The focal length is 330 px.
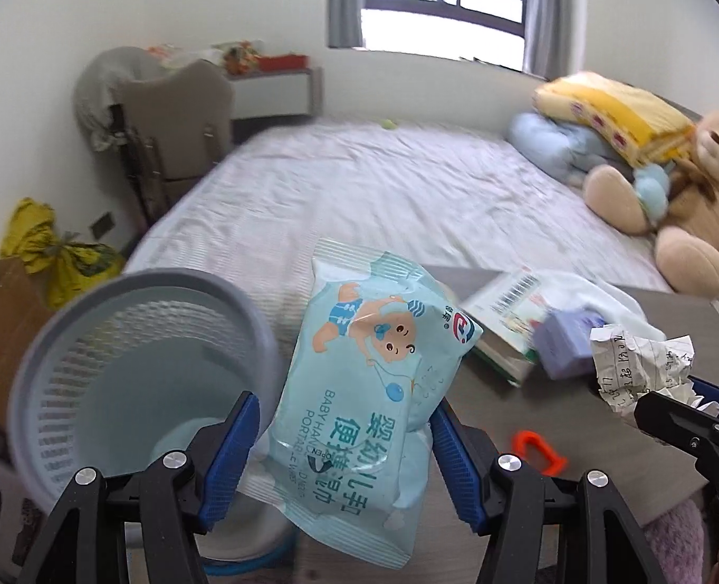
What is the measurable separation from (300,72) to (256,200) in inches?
31.35

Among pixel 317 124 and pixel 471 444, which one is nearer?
pixel 471 444

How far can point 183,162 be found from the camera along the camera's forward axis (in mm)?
1076

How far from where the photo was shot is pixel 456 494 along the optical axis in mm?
74

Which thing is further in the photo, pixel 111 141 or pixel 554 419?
pixel 111 141

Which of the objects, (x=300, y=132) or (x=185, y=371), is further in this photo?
(x=300, y=132)

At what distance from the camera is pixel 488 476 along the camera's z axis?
0.068 meters

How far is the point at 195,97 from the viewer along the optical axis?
876 mm

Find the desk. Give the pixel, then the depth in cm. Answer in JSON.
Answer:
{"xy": [580, 437], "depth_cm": 20.2}

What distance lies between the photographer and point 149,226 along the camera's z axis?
1334 mm

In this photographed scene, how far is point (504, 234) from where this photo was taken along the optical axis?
630mm

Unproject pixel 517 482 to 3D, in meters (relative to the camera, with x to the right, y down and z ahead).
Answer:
(0.039, 0.045, 0.062)

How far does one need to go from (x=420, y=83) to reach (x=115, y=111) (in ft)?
4.733

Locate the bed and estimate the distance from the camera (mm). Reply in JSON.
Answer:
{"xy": [368, 189], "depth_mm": 748}

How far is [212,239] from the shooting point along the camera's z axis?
550 mm

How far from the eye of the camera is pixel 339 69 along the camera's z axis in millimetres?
1398

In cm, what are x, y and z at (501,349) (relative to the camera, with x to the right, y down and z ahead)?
(11.5, 4.5, 24.1)

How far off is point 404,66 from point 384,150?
797 mm

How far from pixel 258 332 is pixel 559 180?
1.264 metres
